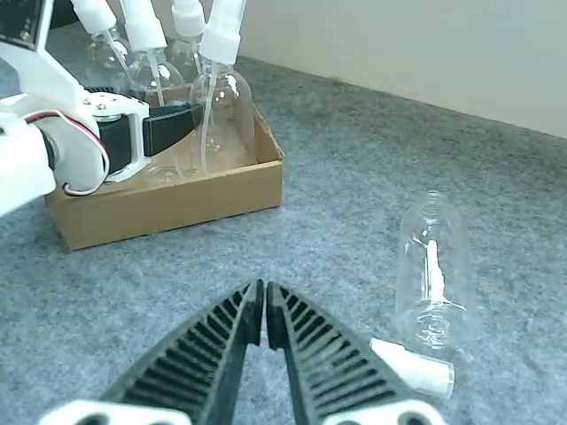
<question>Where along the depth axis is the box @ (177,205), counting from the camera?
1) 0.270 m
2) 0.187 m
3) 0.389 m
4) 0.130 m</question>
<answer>1</answer>
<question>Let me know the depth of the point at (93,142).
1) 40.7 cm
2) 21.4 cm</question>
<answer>2</answer>
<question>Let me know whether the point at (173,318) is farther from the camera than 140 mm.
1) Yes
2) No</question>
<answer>1</answer>
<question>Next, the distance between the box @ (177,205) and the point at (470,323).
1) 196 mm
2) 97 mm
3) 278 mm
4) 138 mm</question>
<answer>1</answer>
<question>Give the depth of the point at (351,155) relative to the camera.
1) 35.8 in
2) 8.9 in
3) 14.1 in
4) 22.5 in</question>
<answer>3</answer>
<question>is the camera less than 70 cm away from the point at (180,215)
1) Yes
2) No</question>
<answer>1</answer>
